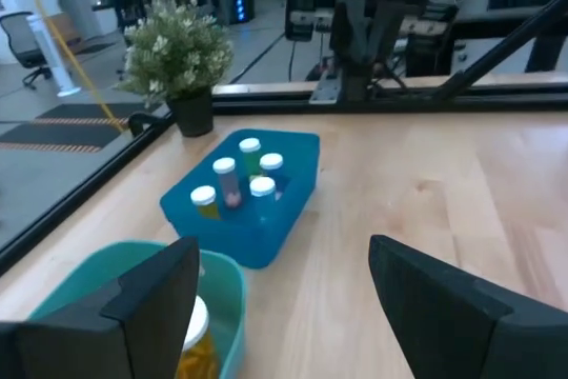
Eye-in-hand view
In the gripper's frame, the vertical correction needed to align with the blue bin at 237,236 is 3.6 inches down.
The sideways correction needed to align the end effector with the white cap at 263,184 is 0.1 inches left.
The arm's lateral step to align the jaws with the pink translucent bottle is 1.8 inches left.
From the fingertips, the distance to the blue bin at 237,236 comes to 8.4 inches.
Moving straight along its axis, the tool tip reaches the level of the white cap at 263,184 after 9.6 inches.
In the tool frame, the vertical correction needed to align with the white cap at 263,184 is 2.4 inches down.
